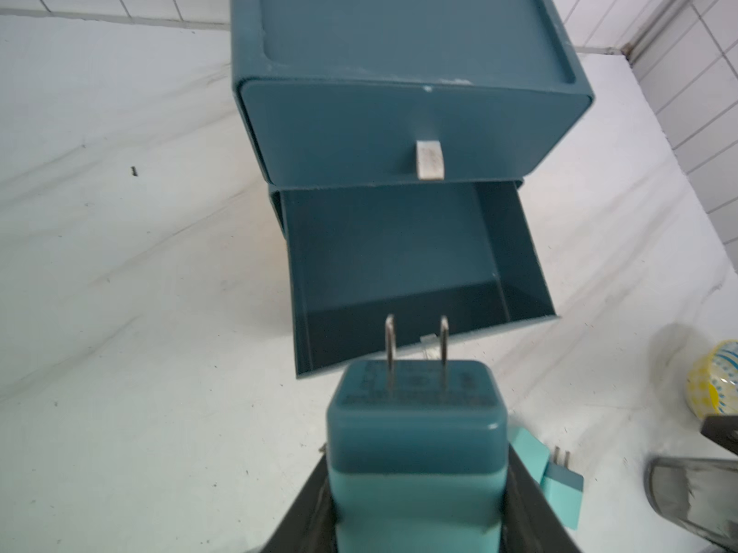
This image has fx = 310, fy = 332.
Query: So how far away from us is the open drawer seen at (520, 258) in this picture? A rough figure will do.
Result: 24 cm.
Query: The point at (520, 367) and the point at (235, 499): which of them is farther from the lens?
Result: The point at (520, 367).
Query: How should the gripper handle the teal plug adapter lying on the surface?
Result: Grip it by its plastic body and avoid bending the metal prongs.
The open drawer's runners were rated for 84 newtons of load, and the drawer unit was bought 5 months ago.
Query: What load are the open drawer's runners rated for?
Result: The open drawer's runners are rated for 84 newtons.
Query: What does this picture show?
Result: A gripper is in front of a small blue drawer unit with an open, empty drawer, on a white marble-patterned surface with a few other objects nearby.
